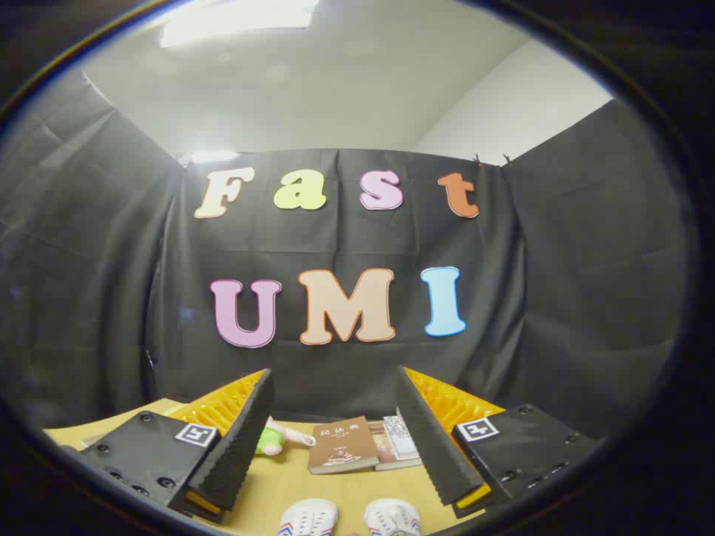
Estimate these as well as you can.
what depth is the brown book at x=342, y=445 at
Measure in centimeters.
It's about 46.8 cm away.

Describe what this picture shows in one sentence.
A fisheye view shows two black-and-orange gripper fingers over a light tabletop with books, a pair of white shoes and a soft toy-like item, in front of a black curtain with colourful letters spelling "Fast UMI".

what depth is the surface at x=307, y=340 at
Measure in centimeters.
It's roughly 90.4 cm from the lens.

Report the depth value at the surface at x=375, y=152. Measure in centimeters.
122.7 cm.

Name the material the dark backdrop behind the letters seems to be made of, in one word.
Fabric

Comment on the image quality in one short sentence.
The image is slightly soft, with strong fisheye distortion and dark corners.

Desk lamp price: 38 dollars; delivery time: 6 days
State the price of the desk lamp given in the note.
38 dollars

